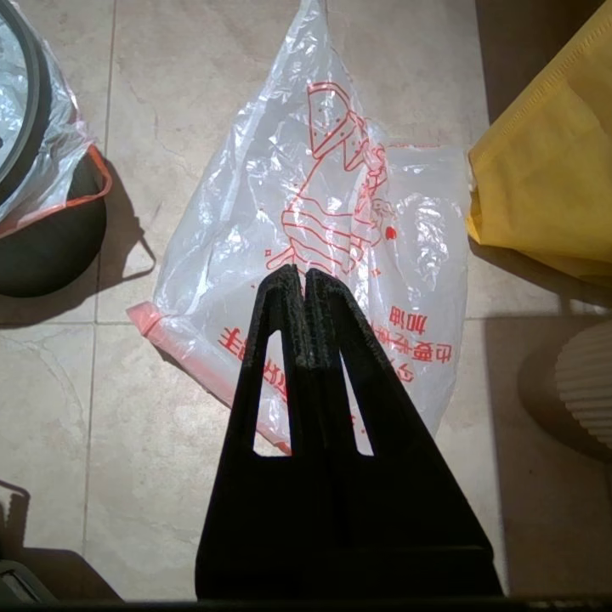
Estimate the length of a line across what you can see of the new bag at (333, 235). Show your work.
Real size ≈ 32.9 cm
Edge pixels: (208, 166), (465, 308)
Size in the image = √((465 − 208)² + (308 − 166)²) = 294 px
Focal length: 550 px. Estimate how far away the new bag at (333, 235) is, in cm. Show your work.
Distance from the camera = focal length × real size / size in the image = 550 × 32.9 / 294 = 61.5 cm
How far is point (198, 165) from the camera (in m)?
0.714
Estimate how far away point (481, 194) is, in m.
0.635
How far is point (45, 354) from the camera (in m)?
0.672
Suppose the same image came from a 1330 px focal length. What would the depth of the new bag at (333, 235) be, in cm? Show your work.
Distance from the camera = focal length × real size / size in the image = 1330 × 32.9 / 294 = 148.8 cm
